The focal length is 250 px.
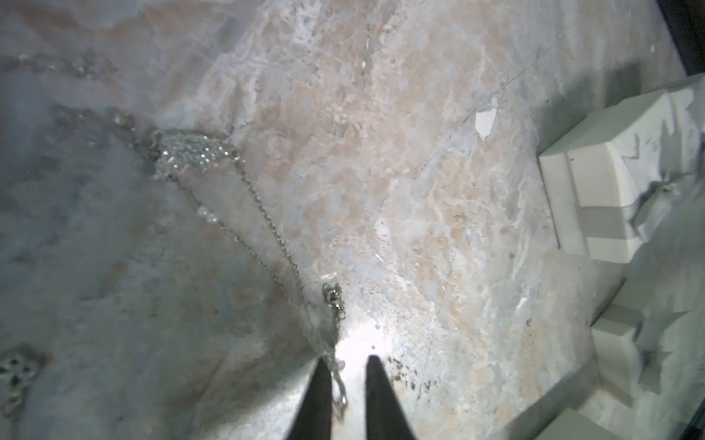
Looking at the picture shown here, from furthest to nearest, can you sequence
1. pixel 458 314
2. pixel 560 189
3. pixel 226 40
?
pixel 560 189, pixel 458 314, pixel 226 40

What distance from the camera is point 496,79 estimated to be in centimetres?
14.2

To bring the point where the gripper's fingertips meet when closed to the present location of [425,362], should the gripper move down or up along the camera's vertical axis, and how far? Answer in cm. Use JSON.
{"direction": "down", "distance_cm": 1.8}

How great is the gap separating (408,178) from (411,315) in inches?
2.53

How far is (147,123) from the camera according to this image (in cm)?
7.7

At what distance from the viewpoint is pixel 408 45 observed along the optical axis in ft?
0.38

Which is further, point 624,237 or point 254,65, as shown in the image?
point 624,237

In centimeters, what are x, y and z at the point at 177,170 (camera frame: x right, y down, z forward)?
(-5.6, -1.7, 8.1)

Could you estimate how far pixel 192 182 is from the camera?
8.3 centimetres

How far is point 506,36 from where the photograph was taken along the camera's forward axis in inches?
5.64

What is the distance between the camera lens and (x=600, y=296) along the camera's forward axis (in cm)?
21.3

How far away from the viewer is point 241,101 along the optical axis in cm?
8.8

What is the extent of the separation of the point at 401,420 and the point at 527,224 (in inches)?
5.93

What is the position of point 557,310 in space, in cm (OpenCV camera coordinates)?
(15.7, 6.0, 18.4)

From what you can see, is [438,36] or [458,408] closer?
[438,36]

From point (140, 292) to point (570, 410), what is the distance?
292mm

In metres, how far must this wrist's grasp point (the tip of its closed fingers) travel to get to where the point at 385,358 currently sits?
0.03

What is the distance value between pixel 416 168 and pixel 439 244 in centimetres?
4.0

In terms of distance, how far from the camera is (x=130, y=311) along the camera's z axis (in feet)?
0.26

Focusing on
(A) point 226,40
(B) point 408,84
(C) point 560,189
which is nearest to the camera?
(A) point 226,40

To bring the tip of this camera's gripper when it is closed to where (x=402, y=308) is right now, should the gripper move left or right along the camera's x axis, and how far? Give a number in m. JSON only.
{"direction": "right", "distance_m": 0.027}

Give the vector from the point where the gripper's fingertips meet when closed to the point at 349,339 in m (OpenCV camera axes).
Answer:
(0.001, -0.002, 0.016)

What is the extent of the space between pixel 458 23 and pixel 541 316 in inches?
7.24

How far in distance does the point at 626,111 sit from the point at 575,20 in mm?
70

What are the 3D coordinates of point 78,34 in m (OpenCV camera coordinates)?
(-0.075, -0.050, 0.069)

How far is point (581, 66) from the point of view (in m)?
0.18

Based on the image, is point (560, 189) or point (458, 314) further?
point (560, 189)
